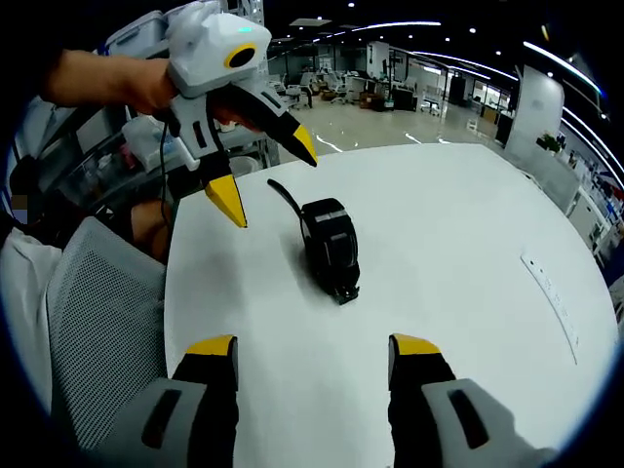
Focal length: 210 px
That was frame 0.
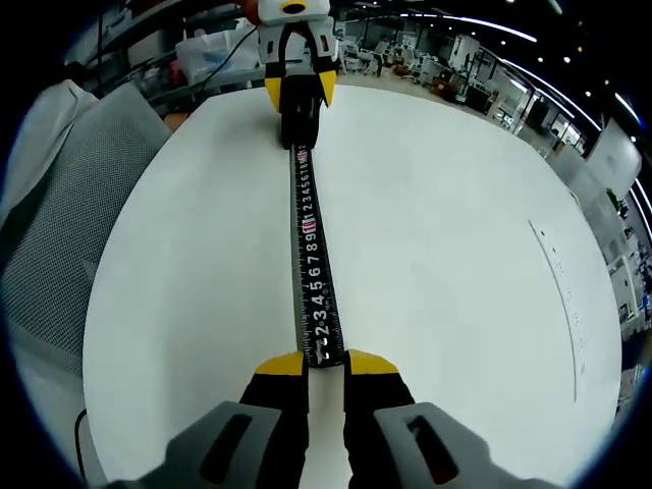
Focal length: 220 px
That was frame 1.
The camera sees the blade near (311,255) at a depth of 150 mm.
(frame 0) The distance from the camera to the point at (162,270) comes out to 264 mm.
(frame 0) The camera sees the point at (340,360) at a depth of 180 mm.
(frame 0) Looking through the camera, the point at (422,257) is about 259 mm away.
